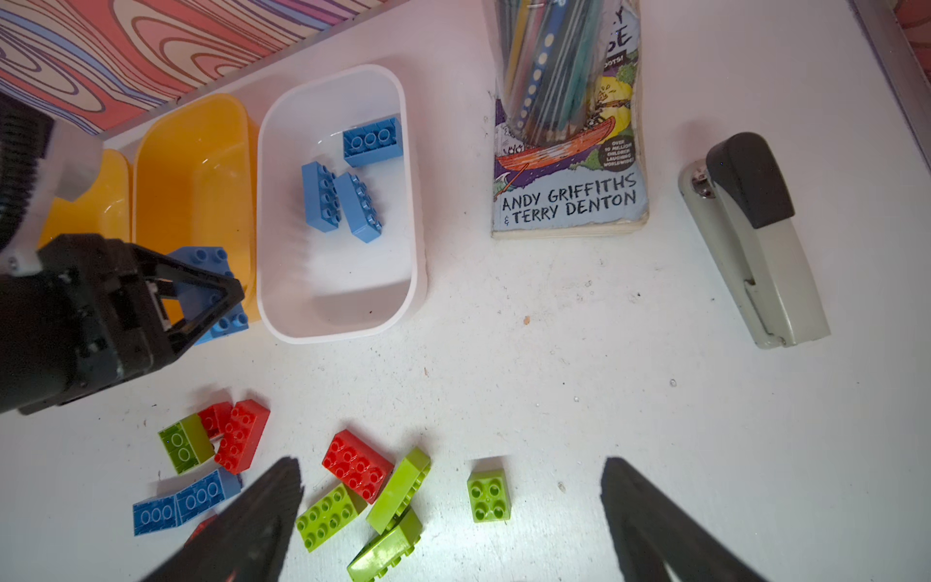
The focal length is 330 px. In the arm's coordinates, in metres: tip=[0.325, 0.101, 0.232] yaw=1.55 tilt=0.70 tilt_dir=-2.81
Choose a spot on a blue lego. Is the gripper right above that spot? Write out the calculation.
Blue lego: pixel (373, 142)
Spot straight below the gripper: (509, 391)
Error right in the picture: about -0.132 m
Error up in the picture: about 0.240 m
Picture right, in the arm's axes = (cos(yaw), sin(yaw)) = (cos(1.55), sin(1.55)) = (0.021, 1.000)
Picture up, in the arm's axes = (-sin(yaw), cos(yaw)) = (-1.000, 0.021)
Move = error right * picture right + error up * picture up = -0.132 * (0.021, 1.000) + 0.240 * (-1.000, 0.021) = (-0.243, -0.127) m
Target = tip + move = (0.325, 0.101) + (-0.243, -0.127) = (0.082, -0.026) m
Length of the move = sqrt((-0.243)^2 + (-0.127)^2) = 0.274 m
Lined up (within 0.02 m)? 0.274 >= 0.02, so no
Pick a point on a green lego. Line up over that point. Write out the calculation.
Green lego: pixel (409, 476)
Spot straight below the gripper: (509, 391)
Error right in the picture: about -0.087 m
Error up in the picture: about -0.066 m
Picture right, in the arm's axes = (cos(yaw), sin(yaw)) = (cos(1.55), sin(1.55)) = (0.021, 1.000)
Picture up, in the arm's axes = (-sin(yaw), cos(yaw)) = (-1.000, 0.021)
Move = error right * picture right + error up * picture up = -0.087 * (0.021, 1.000) + (-0.066) * (-1.000, 0.021) = (0.064, -0.088) m
Target = tip + move = (0.325, 0.101) + (0.064, -0.088) = (0.389, 0.013) m
Length of the move = sqrt(0.064^2 + (-0.088)^2) = 0.109 m
Already lined up (within 0.02 m)? 0.109 >= 0.02, so no
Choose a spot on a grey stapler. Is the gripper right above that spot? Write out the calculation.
Grey stapler: pixel (735, 192)
Spot straight below the gripper: (509, 391)
Error right in the picture: about 0.169 m
Error up in the picture: about 0.138 m
Picture right, in the arm's axes = (cos(yaw), sin(yaw)) = (cos(1.55), sin(1.55)) = (0.021, 1.000)
Picture up, in the arm's axes = (-sin(yaw), cos(yaw)) = (-1.000, 0.021)
Move = error right * picture right + error up * picture up = 0.169 * (0.021, 1.000) + 0.138 * (-1.000, 0.021) = (-0.134, 0.172) m
Target = tip + move = (0.325, 0.101) + (-0.134, 0.172) = (0.191, 0.273) m
Length of the move = sqrt((-0.134)^2 + 0.172^2) = 0.218 m
Lined up (within 0.02 m)? 0.218 >= 0.02, so no
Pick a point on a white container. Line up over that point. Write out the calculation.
White container: pixel (341, 287)
Spot straight below the gripper: (509, 391)
Error right in the picture: about -0.179 m
Error up in the picture: about 0.099 m
Picture right, in the arm's axes = (cos(yaw), sin(yaw)) = (cos(1.55), sin(1.55)) = (0.021, 1.000)
Picture up, in the arm's axes = (-sin(yaw), cos(yaw)) = (-1.000, 0.021)
Move = error right * picture right + error up * picture up = -0.179 * (0.021, 1.000) + 0.099 * (-1.000, 0.021) = (-0.103, -0.177) m
Target = tip + move = (0.325, 0.101) + (-0.103, -0.177) = (0.222, -0.076) m
Length of the move = sqrt((-0.103)^2 + (-0.177)^2) = 0.205 m
Already lined up (within 0.02 m)? 0.205 >= 0.02, so no
